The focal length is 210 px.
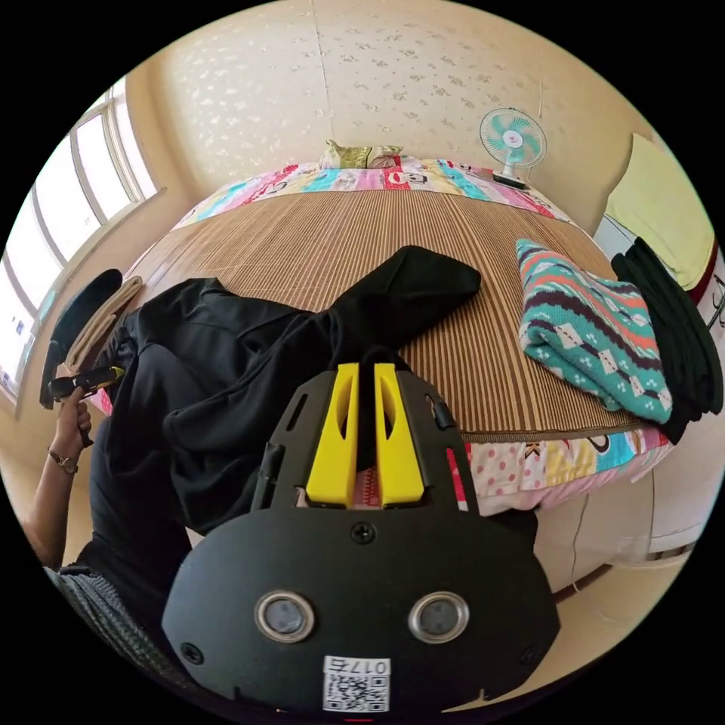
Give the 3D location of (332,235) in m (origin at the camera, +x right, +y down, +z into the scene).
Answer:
(-0.074, -0.371, 0.521)

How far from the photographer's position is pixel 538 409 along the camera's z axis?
248 millimetres

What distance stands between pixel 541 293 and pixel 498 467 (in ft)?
0.92

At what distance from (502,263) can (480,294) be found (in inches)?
6.68

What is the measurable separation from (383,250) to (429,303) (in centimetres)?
23.7

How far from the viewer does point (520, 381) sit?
0.901 ft

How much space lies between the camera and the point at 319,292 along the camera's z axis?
39.5 centimetres

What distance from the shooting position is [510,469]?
21.8 centimetres

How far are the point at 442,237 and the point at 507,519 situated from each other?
0.63 m

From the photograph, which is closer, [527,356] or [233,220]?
[527,356]

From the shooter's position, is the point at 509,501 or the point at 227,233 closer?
the point at 509,501

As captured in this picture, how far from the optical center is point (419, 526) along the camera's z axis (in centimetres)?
4.5

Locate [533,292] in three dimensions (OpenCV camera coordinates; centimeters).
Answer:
(29.7, -13.0, 27.5)

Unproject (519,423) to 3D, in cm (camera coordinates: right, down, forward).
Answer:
(22.6, 7.7, 24.4)

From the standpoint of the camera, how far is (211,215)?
2.712 feet

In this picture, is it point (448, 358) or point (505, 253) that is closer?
point (448, 358)

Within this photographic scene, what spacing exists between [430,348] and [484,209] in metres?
0.75

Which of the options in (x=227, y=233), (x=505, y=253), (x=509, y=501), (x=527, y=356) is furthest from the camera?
(x=227, y=233)

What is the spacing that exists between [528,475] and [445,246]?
20.23 inches

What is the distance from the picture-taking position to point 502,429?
24.3 cm

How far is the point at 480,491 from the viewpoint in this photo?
8.36 inches

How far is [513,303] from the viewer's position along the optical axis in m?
0.35

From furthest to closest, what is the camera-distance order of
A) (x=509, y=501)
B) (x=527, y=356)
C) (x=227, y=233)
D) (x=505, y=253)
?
(x=227, y=233)
(x=505, y=253)
(x=527, y=356)
(x=509, y=501)
